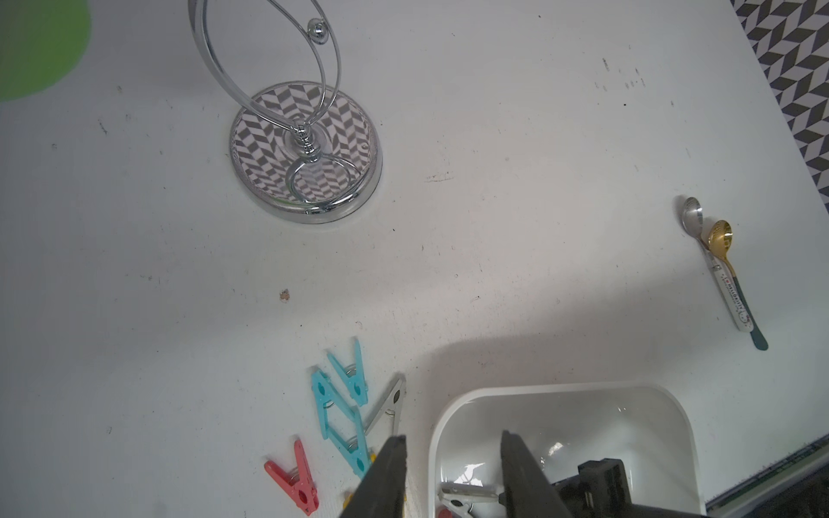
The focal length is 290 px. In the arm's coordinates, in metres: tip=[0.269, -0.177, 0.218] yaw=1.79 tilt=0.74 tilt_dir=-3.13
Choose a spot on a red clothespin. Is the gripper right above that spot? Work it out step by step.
Red clothespin: at (298, 486)
Going straight down, the gripper lands at: (393, 379)
Gap right in the picture ≈ -0.082 m
Gap up in the picture ≈ -0.081 m
Picture right, in the arm's axes = (cos(yaw), sin(yaw)) = (cos(1.79), sin(1.79)) = (-0.217, 0.976)
Picture up, in the arm's axes = (-sin(yaw), cos(yaw)) = (-0.976, -0.217)
Move = gap right × picture right + gap up × picture up = -0.082 × (-0.217, 0.976) + (-0.081) × (-0.976, -0.217) = (0.097, -0.062) m
Goal = tip + move = (0.269, -0.177) + (0.097, -0.062) = (0.366, -0.239) m
Length of the move = √(0.097² + (-0.062)²) = 0.115 m
Lined up (within 0.02 m)? 0.115 ≥ 0.02, so no
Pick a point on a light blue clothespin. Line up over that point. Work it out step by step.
Light blue clothespin: at (355, 452)
Going straight down, the gripper lands at: (393, 379)
Gap right in the picture ≈ -0.033 m
Gap up in the picture ≈ -0.058 m
Picture right, in the arm's axes = (cos(yaw), sin(yaw)) = (cos(1.79), sin(1.79)) = (-0.217, 0.976)
Picture up, in the arm's axes = (-sin(yaw), cos(yaw)) = (-0.976, -0.217)
Move = gap right × picture right + gap up × picture up = -0.033 × (-0.217, 0.976) + (-0.058) × (-0.976, -0.217) = (0.064, -0.020) m
Goal = tip + move = (0.269, -0.177) + (0.064, -0.020) = (0.333, -0.197) m
Length of the move = √(0.064² + (-0.020)²) = 0.067 m
Lined up to begin with (within 0.02 m)? 0.067 ≥ 0.02, so no
